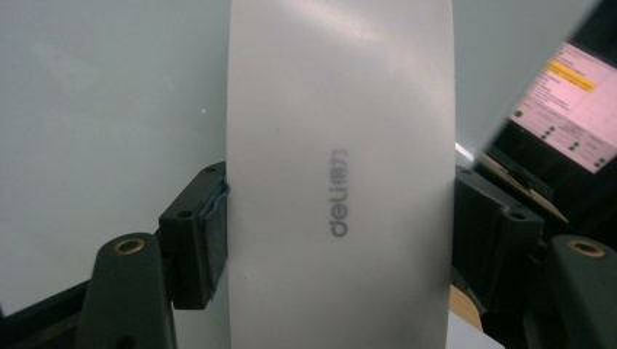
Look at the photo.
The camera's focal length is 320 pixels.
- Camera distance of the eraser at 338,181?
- 8.6 centimeters
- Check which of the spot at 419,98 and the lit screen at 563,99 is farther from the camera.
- the lit screen at 563,99
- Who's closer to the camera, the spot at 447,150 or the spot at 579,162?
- the spot at 447,150
